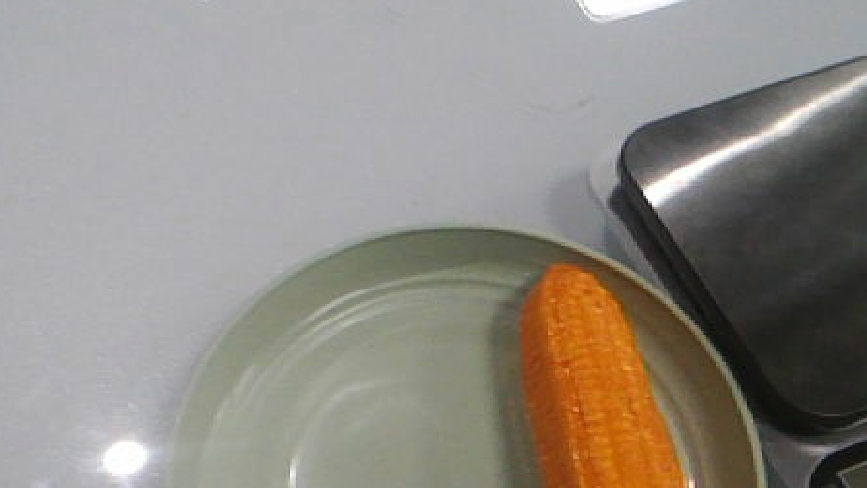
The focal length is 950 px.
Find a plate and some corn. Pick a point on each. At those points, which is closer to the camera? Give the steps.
Plate: pixel (358, 485), depth ≈ 33.7 cm
Corn: pixel (598, 440), depth ≈ 30.4 cm
Depths: 30.4 < 33.7
Answer: corn
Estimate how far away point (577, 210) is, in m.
0.41
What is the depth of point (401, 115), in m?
0.44
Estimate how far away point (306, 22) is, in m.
0.47
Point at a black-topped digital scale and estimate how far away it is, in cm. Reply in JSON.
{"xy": [821, 233], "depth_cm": 35.0}
